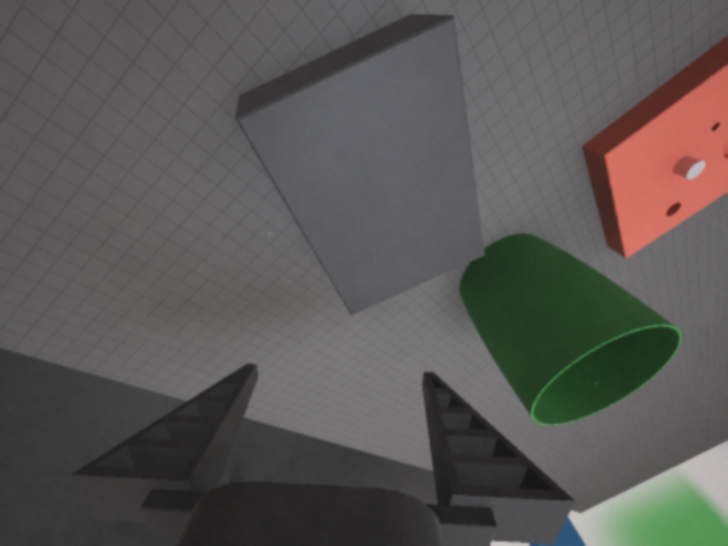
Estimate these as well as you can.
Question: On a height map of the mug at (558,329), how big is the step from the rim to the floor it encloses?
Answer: About 8 centimetres

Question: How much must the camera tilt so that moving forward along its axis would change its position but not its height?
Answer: About 49°

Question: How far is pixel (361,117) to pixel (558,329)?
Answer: About 13 centimetres

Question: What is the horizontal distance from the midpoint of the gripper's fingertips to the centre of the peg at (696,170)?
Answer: About 22 centimetres

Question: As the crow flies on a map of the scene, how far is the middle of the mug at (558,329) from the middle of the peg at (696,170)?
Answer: About 11 centimetres

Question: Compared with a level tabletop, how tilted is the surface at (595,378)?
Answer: About 89°

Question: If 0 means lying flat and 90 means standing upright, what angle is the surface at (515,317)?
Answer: About 88°

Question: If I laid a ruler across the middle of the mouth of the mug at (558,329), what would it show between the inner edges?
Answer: About 8 centimetres

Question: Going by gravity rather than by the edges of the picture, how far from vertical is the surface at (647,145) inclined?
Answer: About 90°

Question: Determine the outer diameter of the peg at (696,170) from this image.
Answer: About 1 centimetre

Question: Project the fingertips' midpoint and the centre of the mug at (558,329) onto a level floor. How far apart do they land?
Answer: About 13 centimetres

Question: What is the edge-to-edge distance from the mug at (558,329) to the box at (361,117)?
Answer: About 3 centimetres

